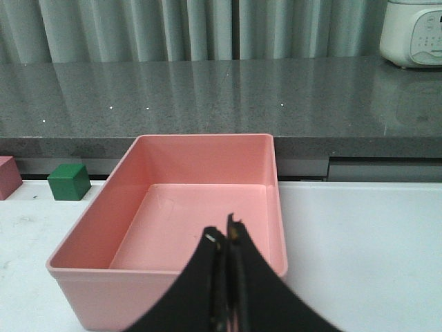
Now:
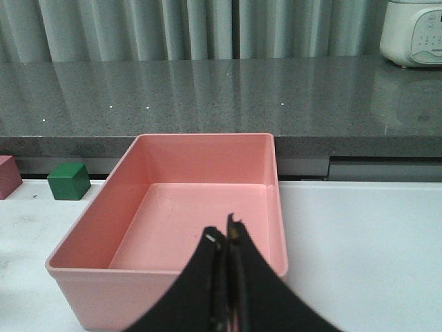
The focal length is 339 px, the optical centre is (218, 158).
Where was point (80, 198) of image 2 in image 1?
[80, 199]
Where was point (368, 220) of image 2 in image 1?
[367, 220]
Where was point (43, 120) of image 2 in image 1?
[44, 120]
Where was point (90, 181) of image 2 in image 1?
[91, 182]
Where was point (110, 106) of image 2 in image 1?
[110, 107]
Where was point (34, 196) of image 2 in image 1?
[35, 197]
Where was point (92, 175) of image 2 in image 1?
[93, 175]
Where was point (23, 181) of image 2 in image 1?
[24, 182]
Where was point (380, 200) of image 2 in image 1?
[379, 200]
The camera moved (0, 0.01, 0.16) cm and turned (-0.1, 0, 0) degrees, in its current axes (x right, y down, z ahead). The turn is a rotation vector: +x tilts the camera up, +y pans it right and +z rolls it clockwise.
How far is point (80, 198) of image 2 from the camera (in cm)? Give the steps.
Same point in image 1: (80, 199)
Lens distortion: small
With the camera's turn undone = (80, 199) rotated by (0.1, 0, 0) degrees = (80, 198)
Shift in x = 80 − 80 = 0 px, too small to triangulate
Depth ≈ 61.3 cm
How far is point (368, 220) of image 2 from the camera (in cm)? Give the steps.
Same point in image 1: (367, 220)
Lens distortion: small
With the camera's turn undone = (367, 220) rotated by (0.1, 0, 0) degrees = (367, 219)
Shift in x = 367 − 368 = -1 px, too small to triangulate
Depth ≈ 52.9 cm
